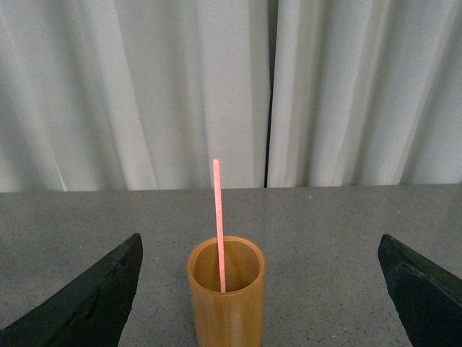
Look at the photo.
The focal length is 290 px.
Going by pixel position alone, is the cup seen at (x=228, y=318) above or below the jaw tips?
below
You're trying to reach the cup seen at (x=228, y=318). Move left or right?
left
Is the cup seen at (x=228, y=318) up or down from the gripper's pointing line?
down
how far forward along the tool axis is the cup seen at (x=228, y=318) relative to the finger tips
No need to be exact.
9 cm
